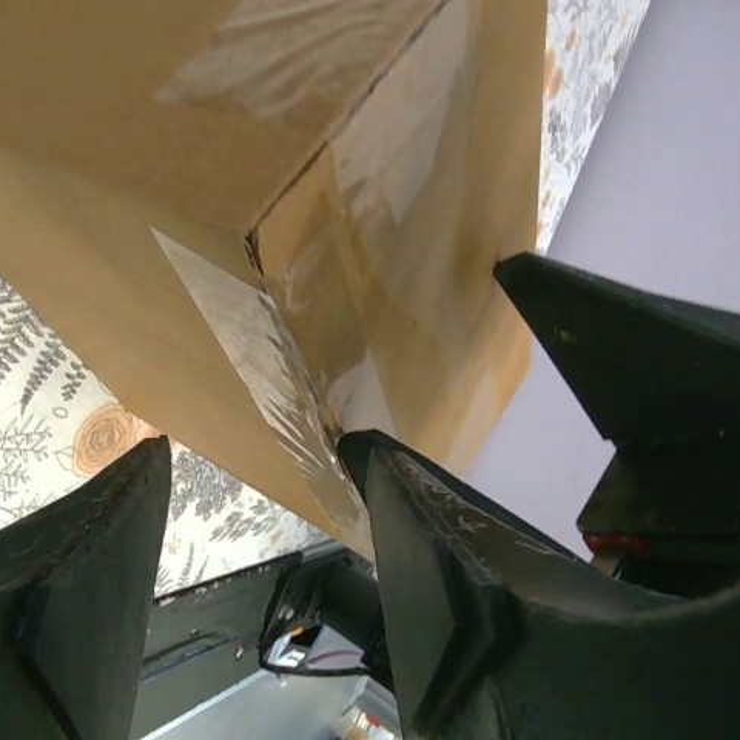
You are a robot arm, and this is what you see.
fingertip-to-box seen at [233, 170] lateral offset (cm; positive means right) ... -0.6
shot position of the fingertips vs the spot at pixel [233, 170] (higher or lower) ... lower
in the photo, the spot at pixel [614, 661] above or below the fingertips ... below
